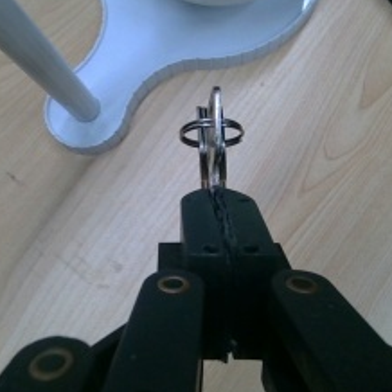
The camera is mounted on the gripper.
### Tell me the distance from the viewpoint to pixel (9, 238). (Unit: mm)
Approximately 265mm.

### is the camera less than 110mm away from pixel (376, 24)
No.

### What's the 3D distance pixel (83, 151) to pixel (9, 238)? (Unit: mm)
Approximately 80mm.

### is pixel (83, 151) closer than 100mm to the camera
No.

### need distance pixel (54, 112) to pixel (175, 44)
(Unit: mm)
Approximately 96mm.

